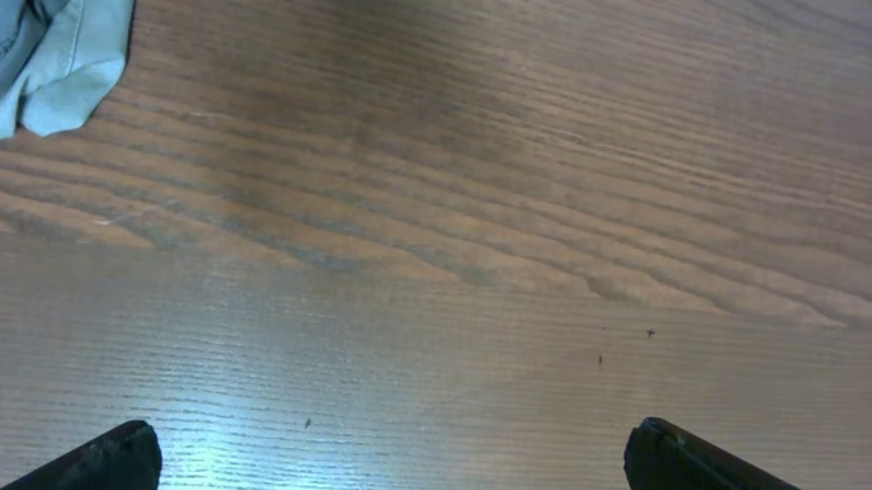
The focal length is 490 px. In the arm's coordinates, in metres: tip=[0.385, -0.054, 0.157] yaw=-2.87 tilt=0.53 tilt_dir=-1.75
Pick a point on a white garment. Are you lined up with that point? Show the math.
White garment: pixel (71, 70)
Spot straight below the gripper: (314, 338)
Error right in the picture ≈ -0.112 m
Error up in the picture ≈ 0.125 m
Picture right, in the arm's axes = (cos(yaw), sin(yaw)) = (cos(-2.87), sin(-2.87)) = (-0.963, -0.268)
Picture up, in the arm's axes = (-sin(yaw), cos(yaw)) = (0.268, -0.963)
Move = error right × picture right + error up × picture up = -0.112 × (-0.963, -0.268) + 0.125 × (0.268, -0.963) = (0.141, -0.090) m
New position = tip + move = (0.385, -0.054) + (0.141, -0.090) = (0.526, -0.144) m
Length of the move = √(0.141² + (-0.090)²) = 0.167 m
Lined up (within 0.02 m)? 0.167 ≥ 0.02, so no
